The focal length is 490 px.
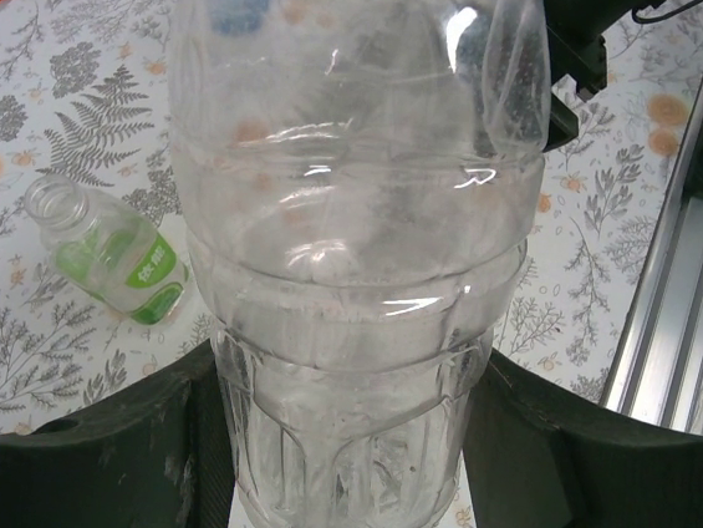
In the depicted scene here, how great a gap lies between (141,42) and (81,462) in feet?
1.824

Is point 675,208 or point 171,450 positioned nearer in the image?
point 171,450

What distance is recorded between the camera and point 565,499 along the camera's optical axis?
0.067 meters

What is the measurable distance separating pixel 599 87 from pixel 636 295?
7.75 inches

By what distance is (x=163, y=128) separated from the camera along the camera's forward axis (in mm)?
468

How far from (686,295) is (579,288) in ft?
0.291

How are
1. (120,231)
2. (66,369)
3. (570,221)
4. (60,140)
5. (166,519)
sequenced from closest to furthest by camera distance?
(166,519) → (120,231) → (66,369) → (570,221) → (60,140)

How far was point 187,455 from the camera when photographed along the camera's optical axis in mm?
92

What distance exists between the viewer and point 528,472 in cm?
8.1

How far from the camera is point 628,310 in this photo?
0.398 m

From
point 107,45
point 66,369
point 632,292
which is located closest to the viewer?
point 66,369

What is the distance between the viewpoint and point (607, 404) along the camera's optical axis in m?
0.369

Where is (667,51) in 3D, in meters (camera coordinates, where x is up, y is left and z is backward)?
(0.220, -0.328, -0.510)

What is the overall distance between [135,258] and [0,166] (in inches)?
10.11

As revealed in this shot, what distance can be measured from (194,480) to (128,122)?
0.455 m

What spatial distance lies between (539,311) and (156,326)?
1.021 feet

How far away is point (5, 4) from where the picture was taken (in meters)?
0.535

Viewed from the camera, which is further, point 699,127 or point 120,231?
point 699,127

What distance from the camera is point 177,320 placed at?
0.392 metres

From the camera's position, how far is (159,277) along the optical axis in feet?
1.098

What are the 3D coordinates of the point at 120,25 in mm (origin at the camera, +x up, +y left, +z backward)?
(257, 249, -522)

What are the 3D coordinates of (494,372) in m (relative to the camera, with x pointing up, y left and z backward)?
(-0.023, -0.030, -0.102)

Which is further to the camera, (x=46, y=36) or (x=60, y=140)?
(x=46, y=36)
